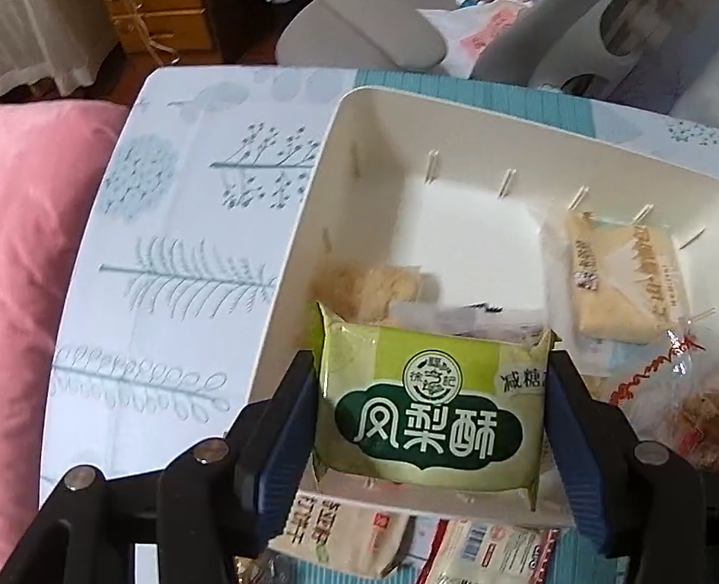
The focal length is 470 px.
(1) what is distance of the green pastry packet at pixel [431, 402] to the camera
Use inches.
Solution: roughly 4.0 inches
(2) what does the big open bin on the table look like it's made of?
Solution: it looks like it's made of smooth, off-white plastic.
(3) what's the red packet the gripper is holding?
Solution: it's green, not red, and looks like a pastry
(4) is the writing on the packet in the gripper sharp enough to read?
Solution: yeah, the big characters on it are clear and easy to read.
